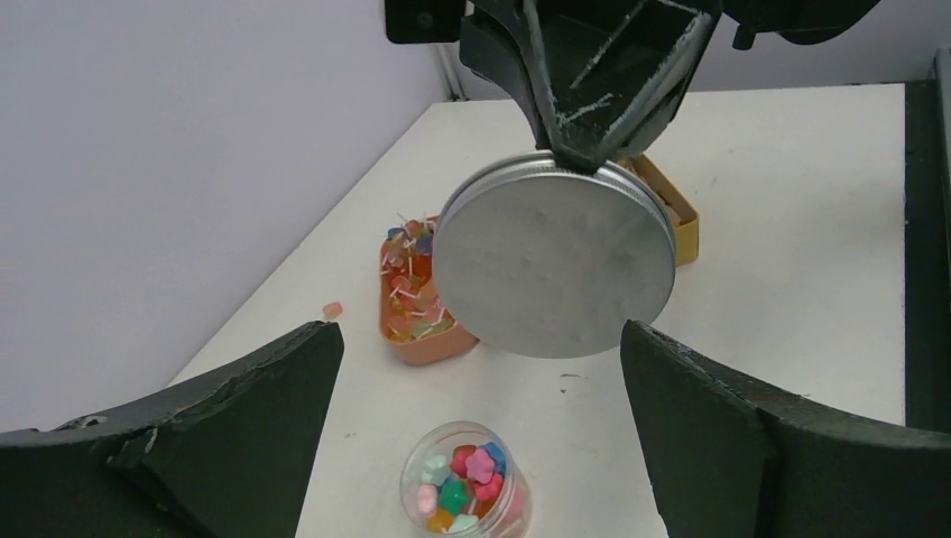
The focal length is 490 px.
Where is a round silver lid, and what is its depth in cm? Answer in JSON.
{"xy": [556, 260], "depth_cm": 16.4}
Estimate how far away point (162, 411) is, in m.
0.08
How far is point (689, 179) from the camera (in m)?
0.57
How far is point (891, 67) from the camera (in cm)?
61.8
